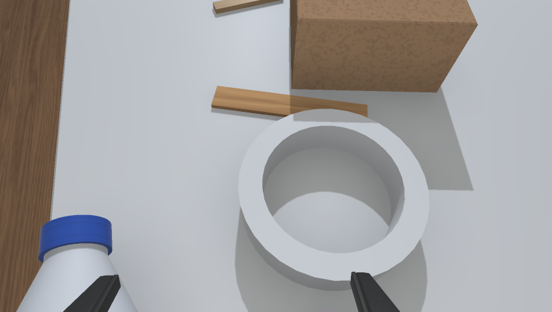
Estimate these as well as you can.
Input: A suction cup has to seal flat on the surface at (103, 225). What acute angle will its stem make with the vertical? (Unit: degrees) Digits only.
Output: 71
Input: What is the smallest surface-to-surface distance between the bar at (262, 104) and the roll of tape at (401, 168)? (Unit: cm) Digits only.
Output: 0.8
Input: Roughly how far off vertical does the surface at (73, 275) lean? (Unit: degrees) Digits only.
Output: 61
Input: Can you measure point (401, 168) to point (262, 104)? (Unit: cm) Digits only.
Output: 10.2
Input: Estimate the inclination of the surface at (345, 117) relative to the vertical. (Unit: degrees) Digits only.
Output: 90
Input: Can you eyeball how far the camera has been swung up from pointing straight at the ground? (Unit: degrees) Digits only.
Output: 32
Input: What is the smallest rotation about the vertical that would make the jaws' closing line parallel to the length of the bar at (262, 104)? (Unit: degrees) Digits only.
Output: 9
